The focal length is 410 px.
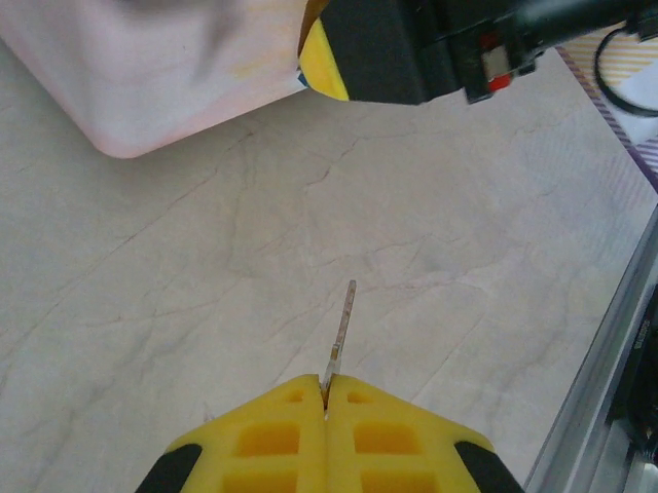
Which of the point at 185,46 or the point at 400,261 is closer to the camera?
the point at 185,46

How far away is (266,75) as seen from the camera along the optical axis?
0.187 metres

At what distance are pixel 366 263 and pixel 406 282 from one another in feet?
0.105

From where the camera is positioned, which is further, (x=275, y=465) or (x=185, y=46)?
(x=185, y=46)

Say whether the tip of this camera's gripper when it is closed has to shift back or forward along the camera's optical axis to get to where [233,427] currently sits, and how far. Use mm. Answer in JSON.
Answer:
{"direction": "back", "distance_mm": 24}

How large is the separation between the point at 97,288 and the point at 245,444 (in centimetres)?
14.0

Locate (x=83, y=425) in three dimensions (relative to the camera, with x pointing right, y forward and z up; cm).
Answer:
(-9.6, 16.0, -7.1)

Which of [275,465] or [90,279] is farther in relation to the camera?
[90,279]

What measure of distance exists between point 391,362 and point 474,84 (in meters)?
0.160

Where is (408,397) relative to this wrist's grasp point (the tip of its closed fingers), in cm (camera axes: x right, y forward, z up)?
(4.9, 14.4, -5.3)

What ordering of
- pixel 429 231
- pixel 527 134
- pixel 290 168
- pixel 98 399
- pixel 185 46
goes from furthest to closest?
pixel 527 134 > pixel 429 231 > pixel 290 168 > pixel 98 399 > pixel 185 46

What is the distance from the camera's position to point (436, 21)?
0.150m

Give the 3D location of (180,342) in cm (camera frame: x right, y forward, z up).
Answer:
(-6.7, 18.8, -4.4)

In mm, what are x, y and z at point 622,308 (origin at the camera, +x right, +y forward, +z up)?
(289, 386, -59)

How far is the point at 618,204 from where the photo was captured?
0.456 meters

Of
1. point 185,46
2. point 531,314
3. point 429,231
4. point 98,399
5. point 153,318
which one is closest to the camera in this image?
point 185,46

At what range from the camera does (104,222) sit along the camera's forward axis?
0.622ft

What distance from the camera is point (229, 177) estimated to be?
9.04 inches

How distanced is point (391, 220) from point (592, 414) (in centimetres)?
22.3

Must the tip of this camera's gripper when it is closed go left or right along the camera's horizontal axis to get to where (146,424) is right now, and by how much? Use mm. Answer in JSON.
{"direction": "left", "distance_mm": 76}

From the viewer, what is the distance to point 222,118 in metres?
0.192

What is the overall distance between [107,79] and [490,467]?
0.509 feet

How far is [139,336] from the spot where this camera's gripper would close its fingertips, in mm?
121

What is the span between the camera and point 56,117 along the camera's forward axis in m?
0.195

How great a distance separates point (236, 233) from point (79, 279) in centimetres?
7.8

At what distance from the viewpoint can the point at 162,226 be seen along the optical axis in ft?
0.664

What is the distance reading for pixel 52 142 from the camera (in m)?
0.191
